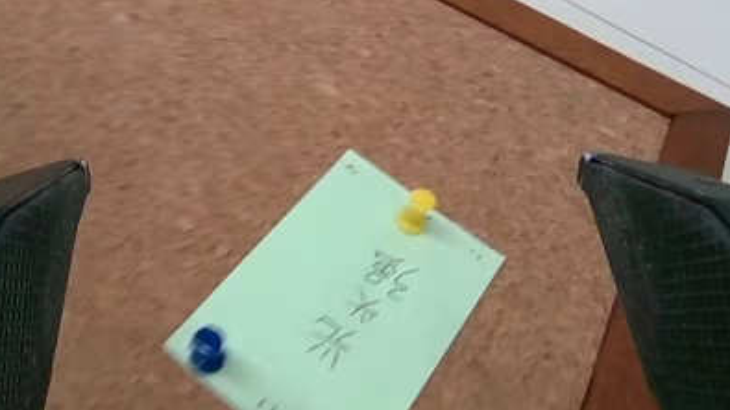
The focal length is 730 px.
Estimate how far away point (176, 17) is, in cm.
22.7
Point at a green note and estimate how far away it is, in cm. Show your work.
Position in the image: (337, 316)
Opposite edges: (248, 255), (425, 382)
Apparent size = sqrt((425 - 248)**2 + (382 - 255)**2) = 218 px
Physical size ~ 5.0 cm
Depth = focal length * physical size / apparent size = 730 * 5.0 / 218 = 16.7 cm
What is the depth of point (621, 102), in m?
0.236
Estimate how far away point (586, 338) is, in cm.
17.9
